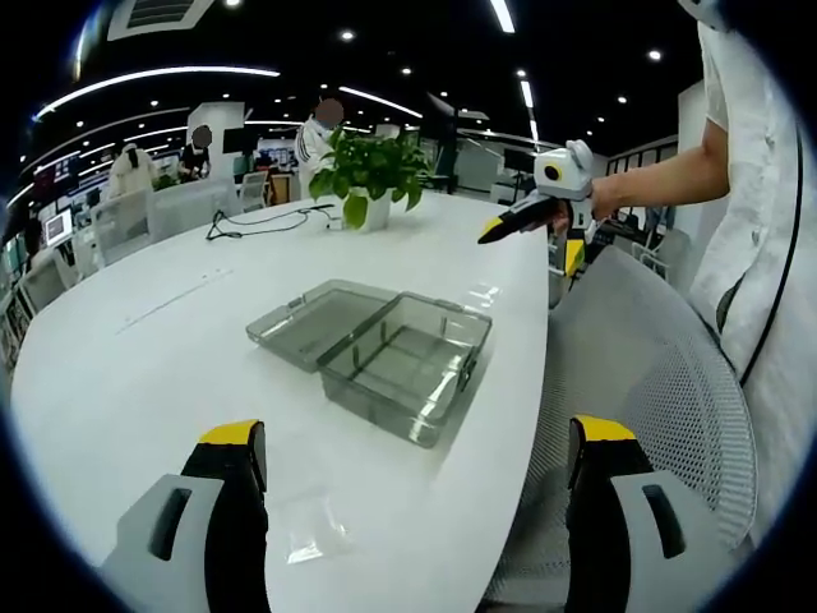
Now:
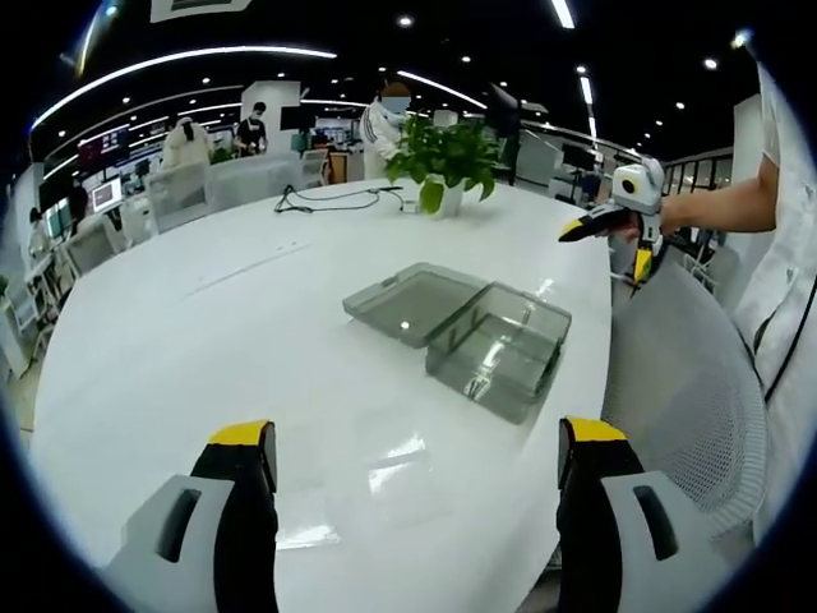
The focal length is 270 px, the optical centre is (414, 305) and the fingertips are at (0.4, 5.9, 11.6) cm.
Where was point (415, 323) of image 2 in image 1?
[313, 345]
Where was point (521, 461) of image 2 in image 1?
[435, 490]
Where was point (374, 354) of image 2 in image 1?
[278, 381]
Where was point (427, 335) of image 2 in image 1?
[319, 357]
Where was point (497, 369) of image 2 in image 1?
[407, 387]
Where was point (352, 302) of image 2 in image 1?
[256, 328]
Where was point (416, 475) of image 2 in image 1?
[317, 511]
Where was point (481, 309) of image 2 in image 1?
[393, 323]
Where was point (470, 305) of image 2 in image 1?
[375, 320]
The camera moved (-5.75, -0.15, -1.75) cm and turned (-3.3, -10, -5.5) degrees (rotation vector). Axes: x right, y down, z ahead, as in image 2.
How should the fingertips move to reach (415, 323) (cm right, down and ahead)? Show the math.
Match in image 1: (313, 345)
Lens distortion: too large to triangulate
Depth ≈ 28.8 cm
Right of the camera = (x − centre x) × depth / focal length = (415 − 414) × 28.8 / 270 = 0.1 cm
Down from the camera = (y − centre y) × depth / focal length = (323 − 305) × 28.8 / 270 = 1.9 cm
From the fingertips = (right, down, depth) − fingertips = (0.1, 1.9, 28.8) − (0.4, 5.9, 11.6) = (-0.3, -4.0, 17.2) cm
Between the fingers? no
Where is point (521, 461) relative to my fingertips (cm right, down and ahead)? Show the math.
Match in image 1: (435, 490)
Lens distortion: too large to triangulate
Depth ≈ 18.6 cm
Right of the camera ≈ 9.0 cm
Down from the camera ≈ 13.2 cm
From the fingertips = (right, down, depth) − fingertips = (9.0, 13.2, 18.6) − (0.4, 5.9, 11.6) = (8.6, 7.3, 7.0) cm
Between the fingers? no
